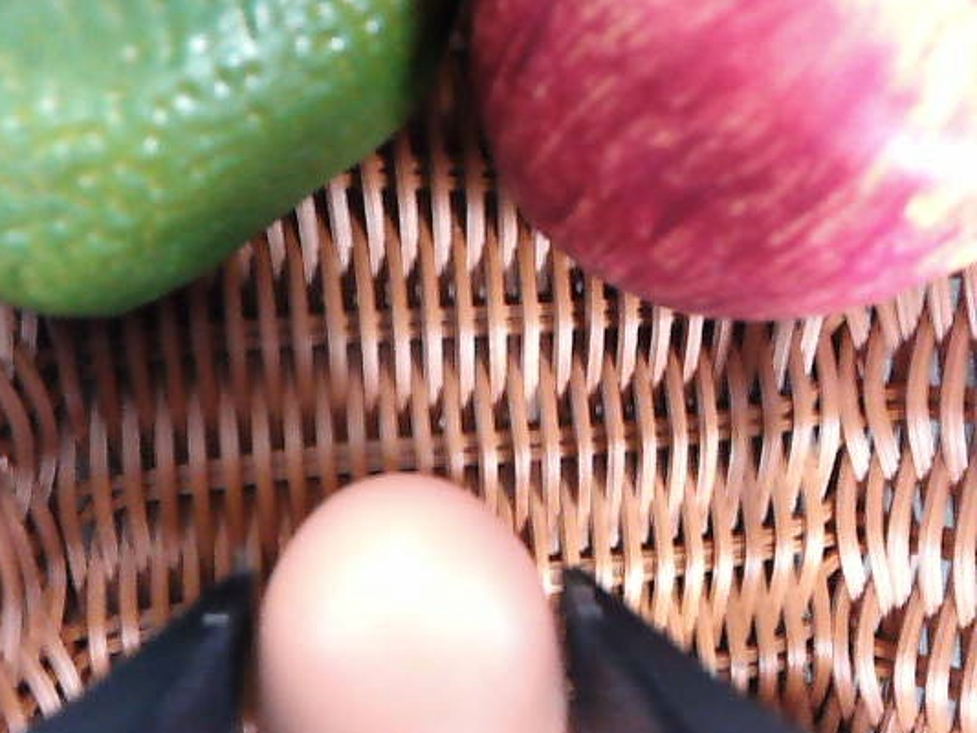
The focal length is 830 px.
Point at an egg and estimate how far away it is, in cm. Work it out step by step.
Pixel: (409, 651)
Edges: (257, 654), (559, 654)
Apparent span = 559 − 257 = 302 px
Actual span ≈ 3.8 cm
Distance from the camera = focal length × actual span ÷ apparent span = 830 × 3.8 ÷ 302 = 10.4 cm
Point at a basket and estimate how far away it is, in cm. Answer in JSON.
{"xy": [30, 484], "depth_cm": 12.8}
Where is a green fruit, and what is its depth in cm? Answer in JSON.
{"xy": [54, 132], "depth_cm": 7.8}
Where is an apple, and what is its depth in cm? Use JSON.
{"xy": [739, 132], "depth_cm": 7.0}
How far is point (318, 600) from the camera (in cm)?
10.0
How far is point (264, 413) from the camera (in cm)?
13.5
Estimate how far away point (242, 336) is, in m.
0.132
